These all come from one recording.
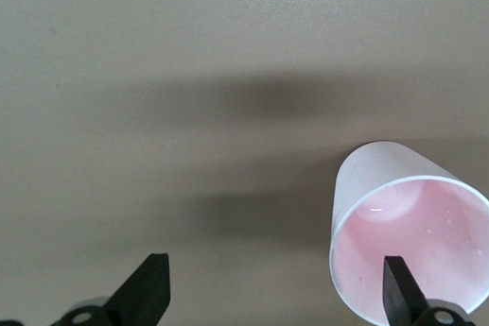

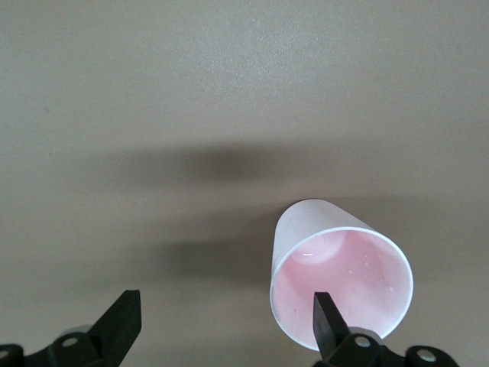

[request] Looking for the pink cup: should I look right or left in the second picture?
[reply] right
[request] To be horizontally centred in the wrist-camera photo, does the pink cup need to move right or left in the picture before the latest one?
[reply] left
